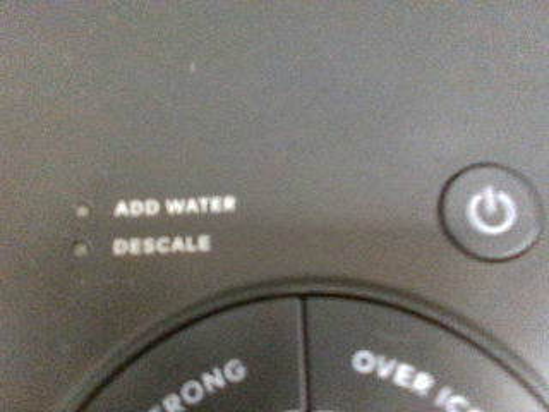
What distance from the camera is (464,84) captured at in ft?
0.23

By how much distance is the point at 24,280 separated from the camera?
6.3 centimetres

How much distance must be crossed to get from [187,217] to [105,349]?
18 mm

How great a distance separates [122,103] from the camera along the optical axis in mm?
68

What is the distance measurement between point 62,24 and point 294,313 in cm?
4.9

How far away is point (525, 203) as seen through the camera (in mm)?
65

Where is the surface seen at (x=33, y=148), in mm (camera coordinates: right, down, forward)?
(-31, -7, 67)

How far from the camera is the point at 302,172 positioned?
6.6 centimetres

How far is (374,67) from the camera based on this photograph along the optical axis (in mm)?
69

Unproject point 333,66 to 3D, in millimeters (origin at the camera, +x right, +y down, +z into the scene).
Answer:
(7, -18, 69)

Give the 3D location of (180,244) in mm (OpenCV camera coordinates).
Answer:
(-12, 5, 63)

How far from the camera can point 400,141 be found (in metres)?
0.07

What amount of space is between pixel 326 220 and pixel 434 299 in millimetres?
16

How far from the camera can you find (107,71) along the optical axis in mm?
69

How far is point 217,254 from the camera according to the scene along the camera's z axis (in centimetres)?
6.3

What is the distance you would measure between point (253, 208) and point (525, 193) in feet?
0.11

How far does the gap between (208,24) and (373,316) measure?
0.04 metres
